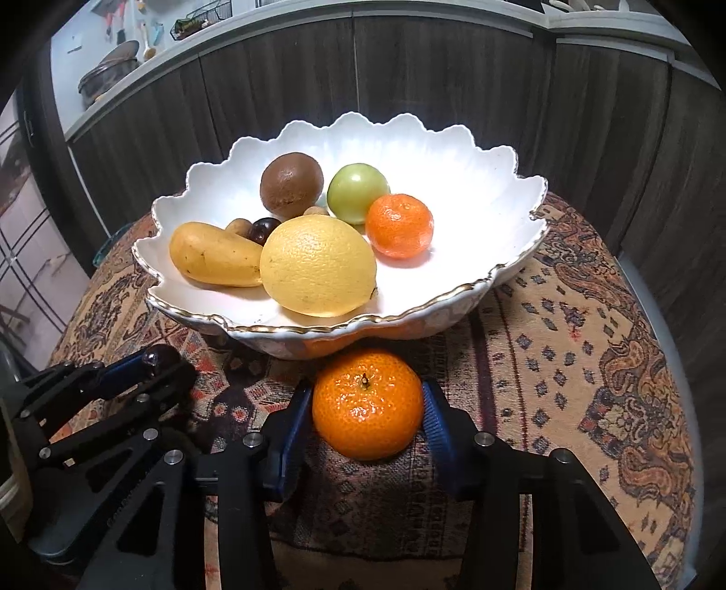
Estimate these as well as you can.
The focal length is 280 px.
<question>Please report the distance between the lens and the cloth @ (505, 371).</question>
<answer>0.136 m</answer>
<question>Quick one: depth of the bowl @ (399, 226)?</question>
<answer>0.164 m</answer>
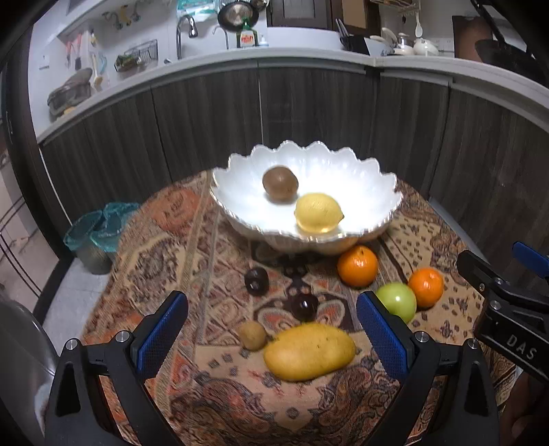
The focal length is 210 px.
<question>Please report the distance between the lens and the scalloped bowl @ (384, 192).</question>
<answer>0.286 m</answer>
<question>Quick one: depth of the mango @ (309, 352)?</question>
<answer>0.140 m</answer>
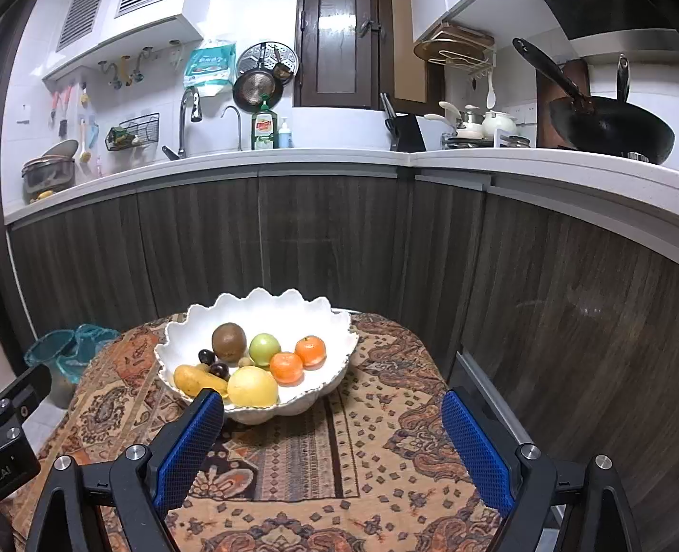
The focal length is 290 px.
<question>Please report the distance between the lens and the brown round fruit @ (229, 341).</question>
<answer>0.394 m</answer>
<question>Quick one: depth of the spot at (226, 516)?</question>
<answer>0.190 m</answer>
